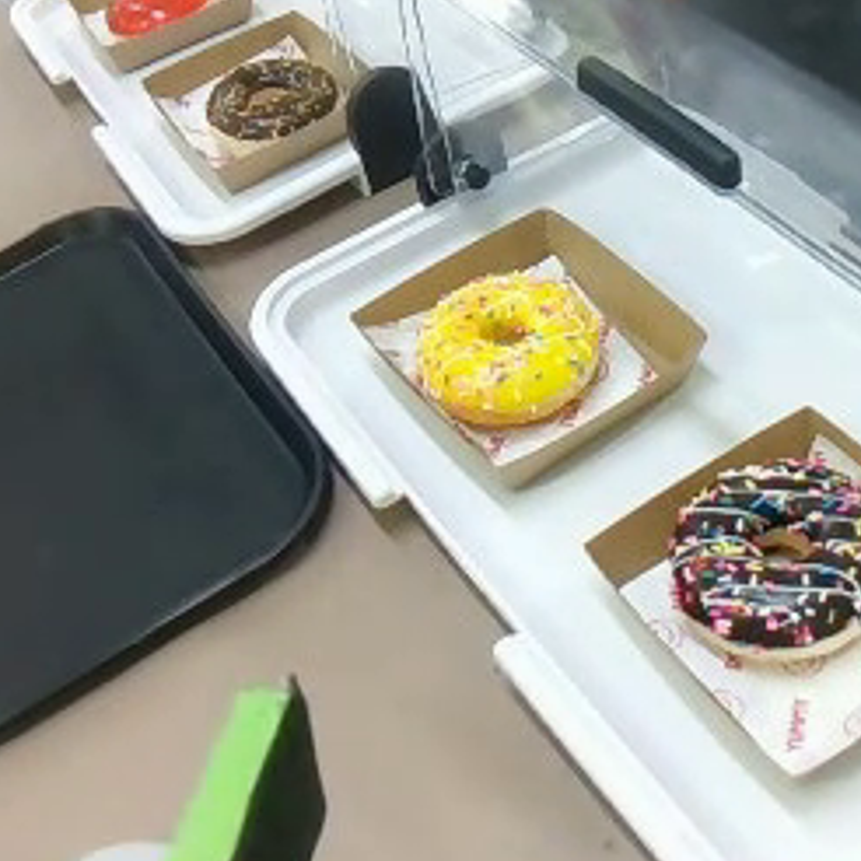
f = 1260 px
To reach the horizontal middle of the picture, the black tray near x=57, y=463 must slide right.
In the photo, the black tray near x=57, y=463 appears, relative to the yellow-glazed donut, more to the left.
